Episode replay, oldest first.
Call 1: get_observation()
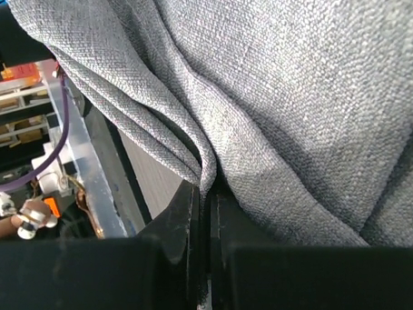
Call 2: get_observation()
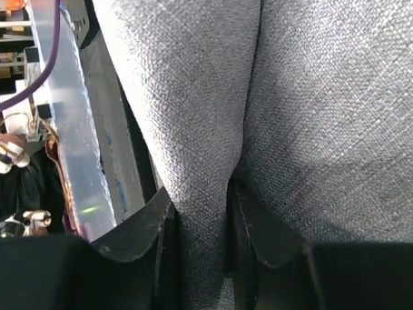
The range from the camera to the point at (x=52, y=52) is 14.1 in.
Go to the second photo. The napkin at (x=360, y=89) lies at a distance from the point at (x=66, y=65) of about 17.3 in.
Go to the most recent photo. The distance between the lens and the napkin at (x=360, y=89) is 3.5 in.
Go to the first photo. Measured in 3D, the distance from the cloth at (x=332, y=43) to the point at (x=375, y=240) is 1.9 in.
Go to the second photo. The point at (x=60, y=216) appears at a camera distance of 39.3 in.
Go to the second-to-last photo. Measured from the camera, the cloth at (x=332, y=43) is 3.0 in away.
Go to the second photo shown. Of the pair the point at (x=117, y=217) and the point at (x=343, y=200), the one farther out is the point at (x=117, y=217).
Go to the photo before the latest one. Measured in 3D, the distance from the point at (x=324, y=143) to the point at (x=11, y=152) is 147.5 in.
